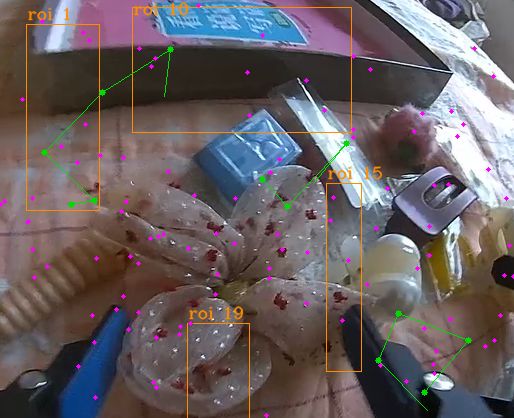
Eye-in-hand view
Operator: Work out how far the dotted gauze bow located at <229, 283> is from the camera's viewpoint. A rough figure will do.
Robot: 120 mm.
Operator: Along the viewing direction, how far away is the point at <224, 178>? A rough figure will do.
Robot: 143 mm.
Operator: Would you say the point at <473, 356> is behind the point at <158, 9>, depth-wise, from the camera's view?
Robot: No.
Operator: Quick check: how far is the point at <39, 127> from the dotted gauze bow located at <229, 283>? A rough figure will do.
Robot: 127 mm.
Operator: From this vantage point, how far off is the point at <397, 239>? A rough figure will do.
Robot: 136 mm.
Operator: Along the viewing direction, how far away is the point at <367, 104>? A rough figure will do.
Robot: 239 mm.
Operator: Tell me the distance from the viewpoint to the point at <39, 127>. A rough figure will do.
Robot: 151 mm.
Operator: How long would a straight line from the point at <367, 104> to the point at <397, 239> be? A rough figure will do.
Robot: 138 mm.
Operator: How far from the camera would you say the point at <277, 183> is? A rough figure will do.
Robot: 142 mm.
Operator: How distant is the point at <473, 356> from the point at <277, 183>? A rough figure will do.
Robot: 147 mm.
